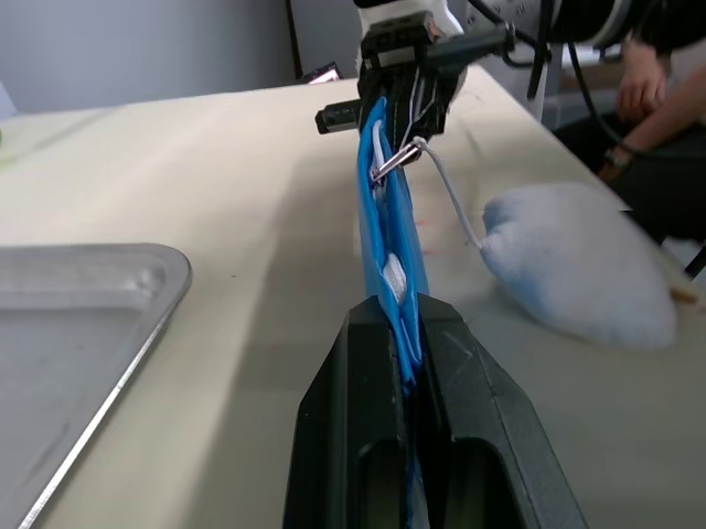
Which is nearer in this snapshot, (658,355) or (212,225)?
(658,355)

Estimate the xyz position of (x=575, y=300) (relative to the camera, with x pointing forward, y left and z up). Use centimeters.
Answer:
(18.4, -9.4, -1.6)

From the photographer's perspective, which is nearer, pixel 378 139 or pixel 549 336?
pixel 378 139

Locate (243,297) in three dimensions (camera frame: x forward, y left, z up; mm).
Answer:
(230, 59, -18)

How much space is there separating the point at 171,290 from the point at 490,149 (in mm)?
274

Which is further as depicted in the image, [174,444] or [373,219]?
[174,444]

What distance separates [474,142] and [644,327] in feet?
0.80

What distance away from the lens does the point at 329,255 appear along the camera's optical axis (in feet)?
0.83

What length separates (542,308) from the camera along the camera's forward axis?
0.18m

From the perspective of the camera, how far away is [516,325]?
184mm

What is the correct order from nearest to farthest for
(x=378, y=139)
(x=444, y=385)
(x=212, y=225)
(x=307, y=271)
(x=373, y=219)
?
(x=444, y=385) → (x=373, y=219) → (x=378, y=139) → (x=307, y=271) → (x=212, y=225)

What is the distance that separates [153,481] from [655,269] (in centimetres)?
22.7

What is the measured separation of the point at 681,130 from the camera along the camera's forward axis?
2.922 feet

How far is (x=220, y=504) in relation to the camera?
13.7 cm

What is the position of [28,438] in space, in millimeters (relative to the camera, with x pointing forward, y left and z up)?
(172, 132, -71)

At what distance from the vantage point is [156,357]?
199 millimetres

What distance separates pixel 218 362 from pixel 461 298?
0.376 feet

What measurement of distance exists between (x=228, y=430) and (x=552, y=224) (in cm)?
16.3

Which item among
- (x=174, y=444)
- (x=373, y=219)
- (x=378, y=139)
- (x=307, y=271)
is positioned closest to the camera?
(x=373, y=219)

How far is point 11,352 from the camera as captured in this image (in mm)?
223

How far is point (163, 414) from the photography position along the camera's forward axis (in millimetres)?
170

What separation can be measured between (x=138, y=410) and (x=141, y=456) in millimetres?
23

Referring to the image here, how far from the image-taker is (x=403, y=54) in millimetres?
221
